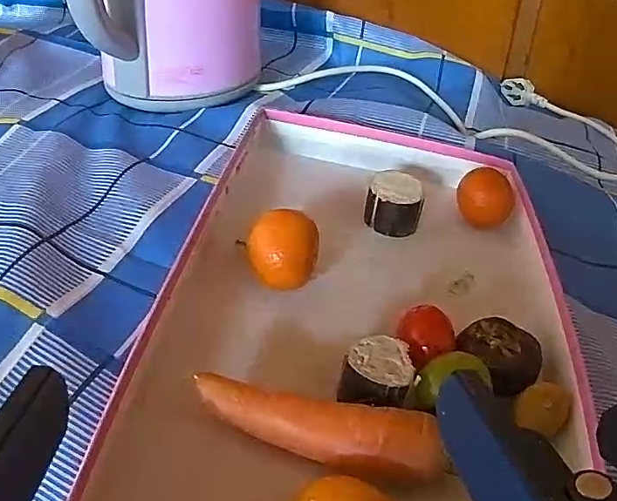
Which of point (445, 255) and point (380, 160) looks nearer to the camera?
point (445, 255)

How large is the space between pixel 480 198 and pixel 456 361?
144 mm

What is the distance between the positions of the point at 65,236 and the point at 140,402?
13.1cm

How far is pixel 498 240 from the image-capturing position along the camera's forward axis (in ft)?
1.068

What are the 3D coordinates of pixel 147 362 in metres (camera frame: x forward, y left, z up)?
(0.198, 0.061, -0.044)

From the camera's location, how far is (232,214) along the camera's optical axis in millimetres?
293

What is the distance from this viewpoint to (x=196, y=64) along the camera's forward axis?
389 millimetres

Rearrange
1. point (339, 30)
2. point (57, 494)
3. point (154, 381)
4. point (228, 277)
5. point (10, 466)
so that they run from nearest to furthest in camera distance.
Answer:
1. point (10, 466)
2. point (57, 494)
3. point (154, 381)
4. point (228, 277)
5. point (339, 30)

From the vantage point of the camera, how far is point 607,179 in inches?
15.12

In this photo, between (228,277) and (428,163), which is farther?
(428,163)

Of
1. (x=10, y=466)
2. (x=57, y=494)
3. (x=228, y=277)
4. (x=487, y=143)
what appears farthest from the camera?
(x=487, y=143)

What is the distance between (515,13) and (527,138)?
0.620ft

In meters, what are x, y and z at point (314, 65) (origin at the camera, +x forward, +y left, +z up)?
(0.509, -0.008, 0.182)

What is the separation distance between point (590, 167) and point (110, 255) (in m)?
0.359

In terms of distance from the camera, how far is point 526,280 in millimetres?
290

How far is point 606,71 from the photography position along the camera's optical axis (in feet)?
1.615

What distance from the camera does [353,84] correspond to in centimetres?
47.5

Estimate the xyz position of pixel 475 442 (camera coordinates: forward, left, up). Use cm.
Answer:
(9.1, -3.1, -3.5)

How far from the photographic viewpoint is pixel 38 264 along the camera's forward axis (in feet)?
0.820

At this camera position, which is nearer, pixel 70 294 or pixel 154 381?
pixel 154 381

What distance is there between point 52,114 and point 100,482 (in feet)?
1.084

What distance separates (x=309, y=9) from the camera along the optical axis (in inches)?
20.66

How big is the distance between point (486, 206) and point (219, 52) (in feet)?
0.759
